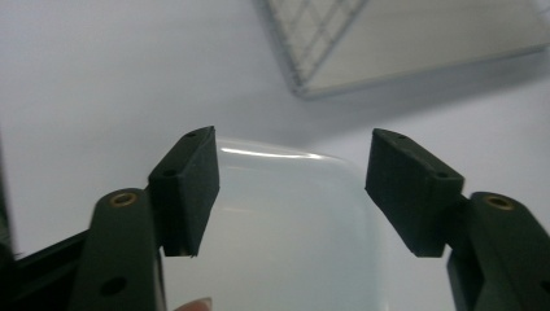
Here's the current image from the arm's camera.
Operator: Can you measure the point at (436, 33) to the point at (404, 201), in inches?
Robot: 11.7
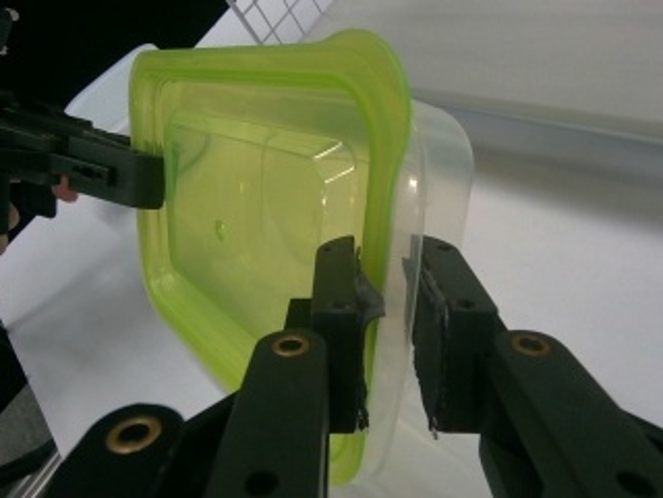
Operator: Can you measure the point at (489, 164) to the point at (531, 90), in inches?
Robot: 1.7
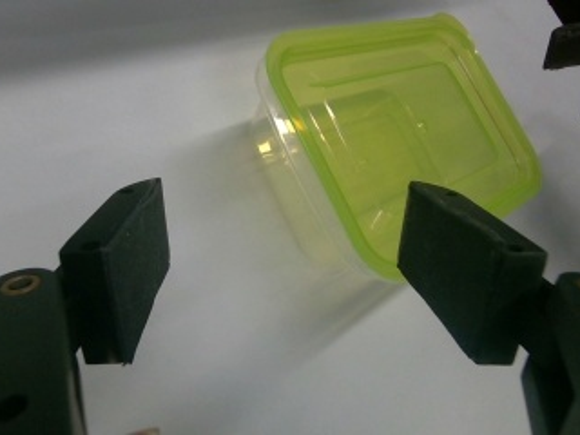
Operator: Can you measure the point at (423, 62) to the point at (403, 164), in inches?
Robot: 2.3
